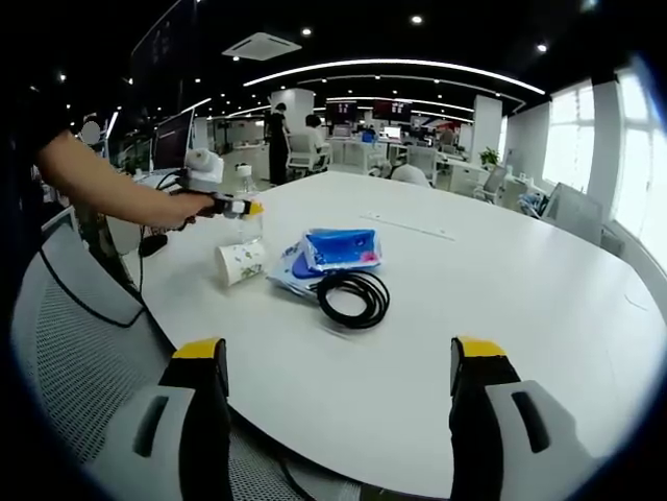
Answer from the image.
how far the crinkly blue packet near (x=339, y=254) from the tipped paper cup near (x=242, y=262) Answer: Around 17.7 centimeters
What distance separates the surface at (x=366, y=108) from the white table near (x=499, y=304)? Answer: Around 595.9 centimeters
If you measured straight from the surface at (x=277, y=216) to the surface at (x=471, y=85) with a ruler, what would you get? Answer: Around 538.4 centimeters
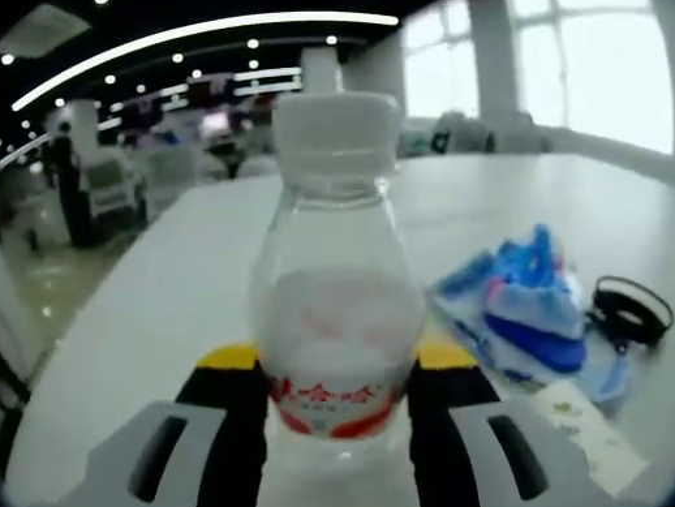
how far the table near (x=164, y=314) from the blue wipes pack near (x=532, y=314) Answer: Around 35.0 centimeters
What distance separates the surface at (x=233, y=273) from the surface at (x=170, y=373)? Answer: Around 16.9 centimeters
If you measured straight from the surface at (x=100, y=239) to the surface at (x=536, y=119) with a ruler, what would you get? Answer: Around 473.0 centimeters
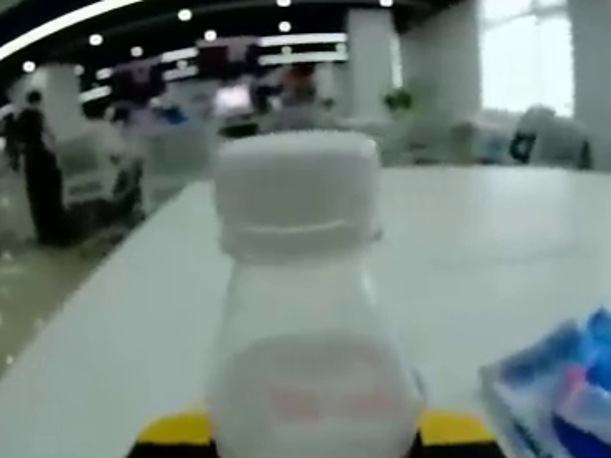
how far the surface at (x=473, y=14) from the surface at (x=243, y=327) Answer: Around 503.1 centimeters
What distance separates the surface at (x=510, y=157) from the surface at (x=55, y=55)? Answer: Around 598.6 centimeters
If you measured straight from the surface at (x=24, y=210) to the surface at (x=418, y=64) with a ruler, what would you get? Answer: Around 617.2 centimeters
